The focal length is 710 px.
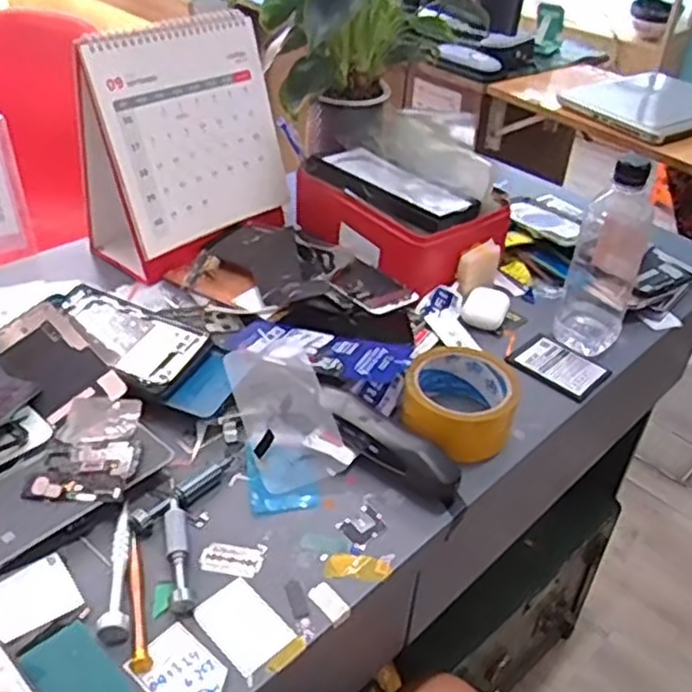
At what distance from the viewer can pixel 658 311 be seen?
2.443ft

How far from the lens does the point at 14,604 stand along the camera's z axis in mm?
458

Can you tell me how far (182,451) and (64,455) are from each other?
0.086 m

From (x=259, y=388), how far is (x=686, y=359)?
163.8 centimetres

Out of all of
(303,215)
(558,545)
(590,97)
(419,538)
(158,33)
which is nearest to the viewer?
(419,538)

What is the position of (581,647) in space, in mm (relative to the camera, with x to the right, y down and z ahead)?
(420, 537, 1214)

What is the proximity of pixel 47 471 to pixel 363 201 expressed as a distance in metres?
0.406

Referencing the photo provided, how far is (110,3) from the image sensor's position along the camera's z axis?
254.8cm

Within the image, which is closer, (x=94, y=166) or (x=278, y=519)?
(x=278, y=519)

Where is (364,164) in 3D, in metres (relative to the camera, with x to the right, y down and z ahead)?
(0.023, -0.209, 0.822)

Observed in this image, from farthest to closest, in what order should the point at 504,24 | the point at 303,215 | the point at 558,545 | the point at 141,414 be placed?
the point at 504,24
the point at 558,545
the point at 303,215
the point at 141,414

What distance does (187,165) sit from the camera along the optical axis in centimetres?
75.6

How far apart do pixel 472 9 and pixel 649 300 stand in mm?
1002

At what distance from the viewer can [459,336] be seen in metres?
0.699

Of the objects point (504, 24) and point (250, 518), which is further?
point (504, 24)

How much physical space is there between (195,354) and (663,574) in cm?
114.9

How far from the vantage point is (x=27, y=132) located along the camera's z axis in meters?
1.498

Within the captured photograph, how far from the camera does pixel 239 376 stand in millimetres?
598

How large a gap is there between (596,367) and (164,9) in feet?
6.793

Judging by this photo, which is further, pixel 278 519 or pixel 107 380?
pixel 107 380

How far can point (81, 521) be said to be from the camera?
50.9 centimetres

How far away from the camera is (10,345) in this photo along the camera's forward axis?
63.8 centimetres

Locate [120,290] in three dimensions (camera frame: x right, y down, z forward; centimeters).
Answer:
(-23.0, -5.6, 74.6)
